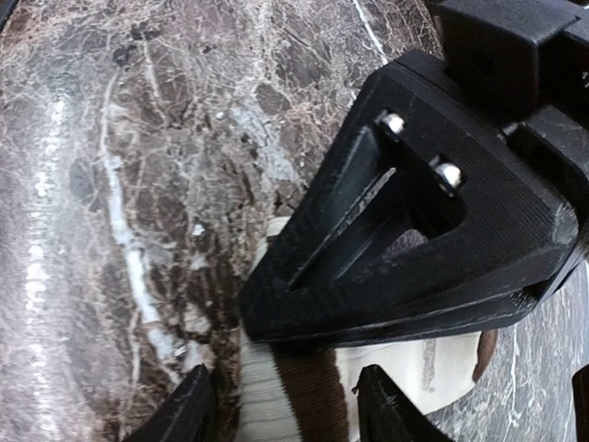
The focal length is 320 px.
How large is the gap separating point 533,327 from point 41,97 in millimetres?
369

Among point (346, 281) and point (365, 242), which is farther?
point (365, 242)

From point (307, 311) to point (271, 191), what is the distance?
0.061 meters

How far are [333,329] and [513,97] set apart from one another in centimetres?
6.4

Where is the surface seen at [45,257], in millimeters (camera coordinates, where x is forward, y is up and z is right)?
(79, -12, -79)

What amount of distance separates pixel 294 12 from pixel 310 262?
0.150 m

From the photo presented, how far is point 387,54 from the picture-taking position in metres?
0.190

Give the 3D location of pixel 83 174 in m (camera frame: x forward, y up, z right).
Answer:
(0.090, 0.016, -0.071)

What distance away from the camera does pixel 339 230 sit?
0.282 feet

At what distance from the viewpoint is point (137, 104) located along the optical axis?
104 mm

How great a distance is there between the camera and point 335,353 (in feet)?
0.368

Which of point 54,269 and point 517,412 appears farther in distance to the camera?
point 517,412

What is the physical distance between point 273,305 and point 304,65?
12.3 centimetres

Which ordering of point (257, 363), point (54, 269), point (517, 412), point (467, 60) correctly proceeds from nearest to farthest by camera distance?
point (467, 60) → point (54, 269) → point (257, 363) → point (517, 412)

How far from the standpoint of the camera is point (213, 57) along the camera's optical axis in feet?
0.409

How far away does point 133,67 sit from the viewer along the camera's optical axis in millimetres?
106

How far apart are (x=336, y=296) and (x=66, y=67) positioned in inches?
4.99

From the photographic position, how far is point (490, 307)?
2.76 inches

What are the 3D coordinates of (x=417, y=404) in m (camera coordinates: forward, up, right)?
(0.132, -0.090, 0.061)

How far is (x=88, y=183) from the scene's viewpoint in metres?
0.091

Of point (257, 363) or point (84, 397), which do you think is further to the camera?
point (257, 363)

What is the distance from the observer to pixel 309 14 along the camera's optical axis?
0.163m

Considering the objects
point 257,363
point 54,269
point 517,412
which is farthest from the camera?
point 517,412
